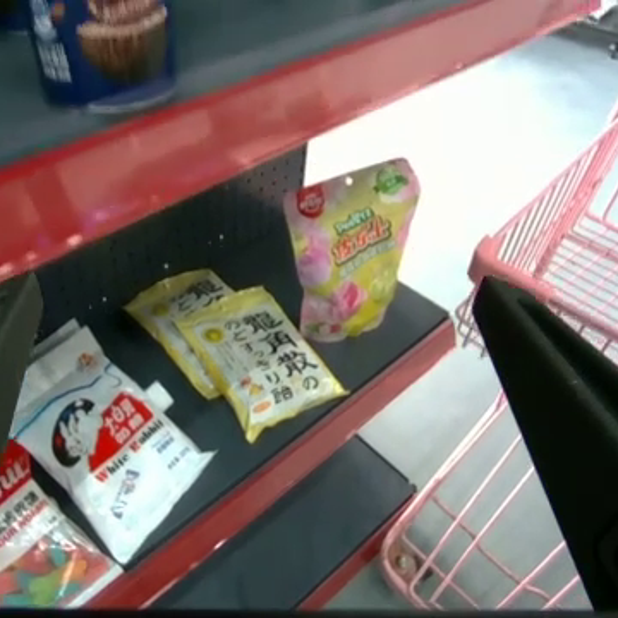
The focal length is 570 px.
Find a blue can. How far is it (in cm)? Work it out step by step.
Position in the image: (100, 40)
Endpoints: (36, 55), (172, 55)
Size in the image = 172 - 36 = 136 px
Actual size ≈ 5.9 cm
Depth = focal length × actual size / size in the image = 570 × 5.9 / 136 = 24.7 cm
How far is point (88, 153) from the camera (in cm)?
24.1
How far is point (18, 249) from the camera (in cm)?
23.3
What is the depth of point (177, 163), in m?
0.265
